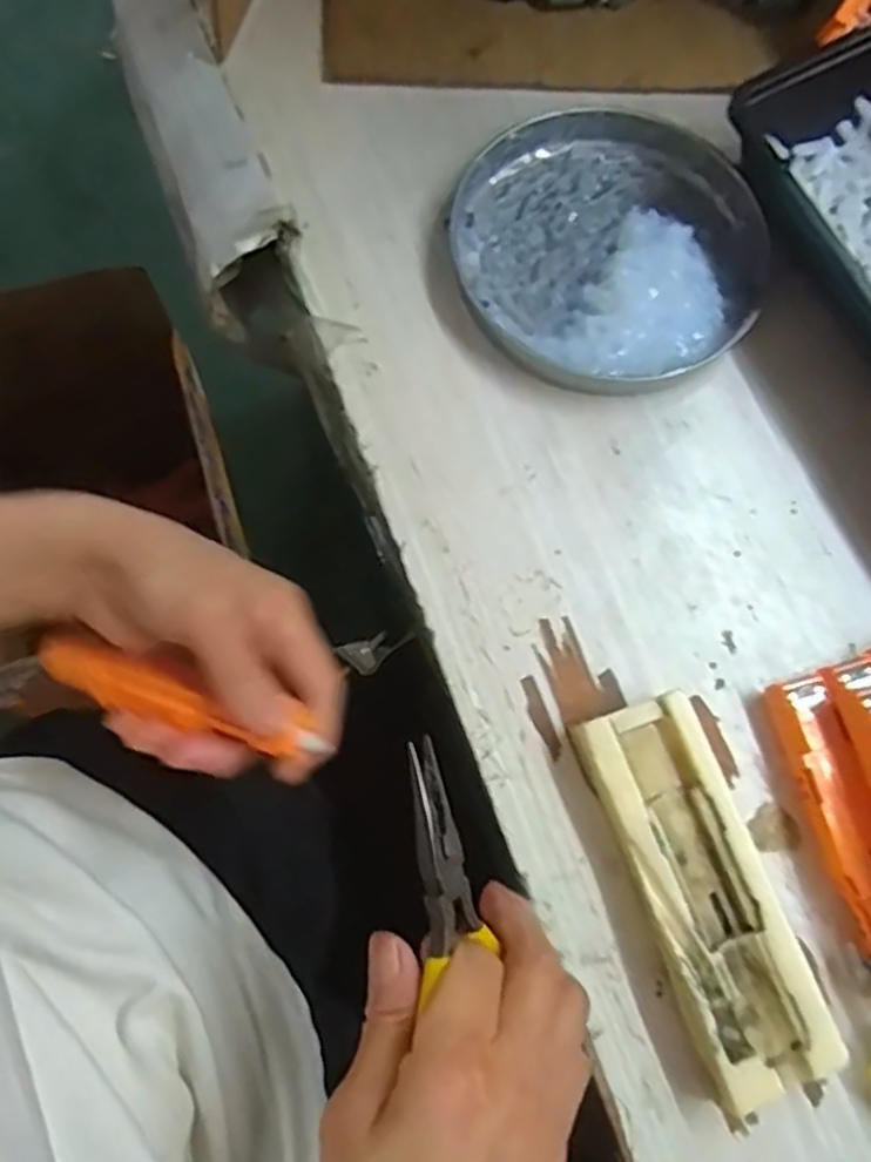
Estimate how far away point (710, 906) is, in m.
0.293
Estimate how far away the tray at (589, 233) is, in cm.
38.4
